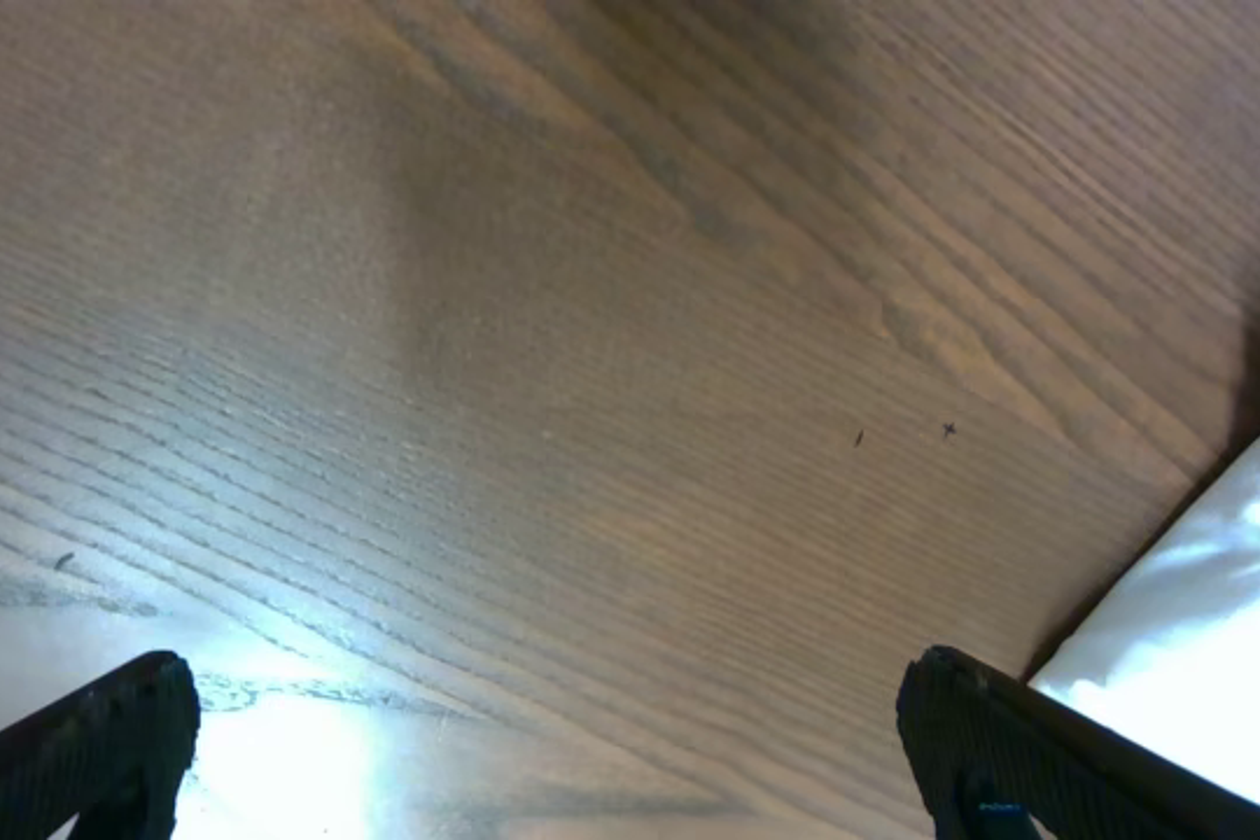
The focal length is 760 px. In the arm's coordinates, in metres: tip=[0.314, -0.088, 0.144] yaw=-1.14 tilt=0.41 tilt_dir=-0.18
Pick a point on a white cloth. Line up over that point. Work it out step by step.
White cloth: pixel (1170, 668)
Going straight down, the gripper lands at: (432, 466)
Offset right in the picture ~ 0.269 m
Offset up in the picture ~ -0.078 m
Picture right, in the arm's axes = (cos(yaw), sin(yaw)) = (cos(-1.14), sin(-1.14)) = (0.418, -0.909)
Picture up, in the arm's axes = (-sin(yaw), cos(yaw)) = (0.909, 0.418)
Move = offset right * picture right + offset up * picture up = 0.269 * (0.418, -0.909) + (-0.078) * (0.909, 0.418) = (0.042, -0.277) m
New position = tip + move = (0.314, -0.088) + (0.042, -0.277) = (0.356, -0.365) m
Distance to move = sqrt(0.042**2 + (-0.277)**2) = 0.280 m
Lined up already (within 0.02 m)? 0.280 >= 0.02, so no
